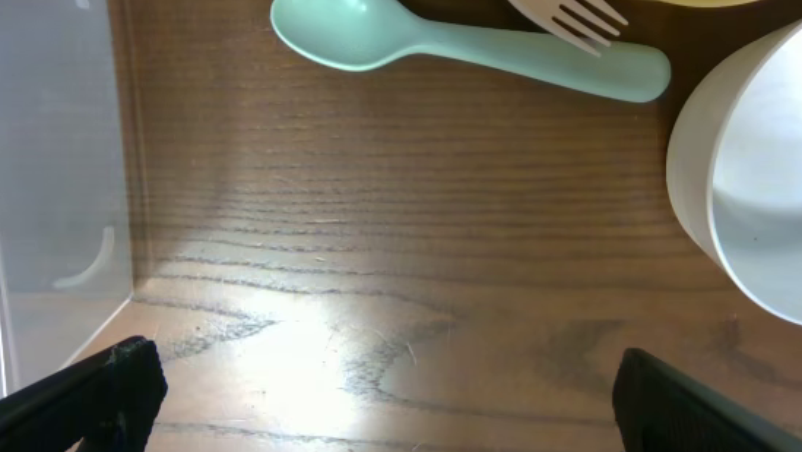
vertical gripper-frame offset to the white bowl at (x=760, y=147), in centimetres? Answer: 1.2 up
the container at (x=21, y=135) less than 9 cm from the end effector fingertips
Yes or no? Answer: no
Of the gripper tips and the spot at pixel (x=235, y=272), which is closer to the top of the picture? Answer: the spot at pixel (x=235, y=272)
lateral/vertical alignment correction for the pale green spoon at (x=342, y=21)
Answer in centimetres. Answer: 1.6 left and 6.1 up
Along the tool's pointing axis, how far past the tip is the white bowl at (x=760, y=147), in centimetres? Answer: 12.4
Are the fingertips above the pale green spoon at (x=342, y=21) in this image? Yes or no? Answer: no
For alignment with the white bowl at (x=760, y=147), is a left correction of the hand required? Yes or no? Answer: no
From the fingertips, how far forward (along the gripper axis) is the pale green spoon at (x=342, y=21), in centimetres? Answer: 12.3
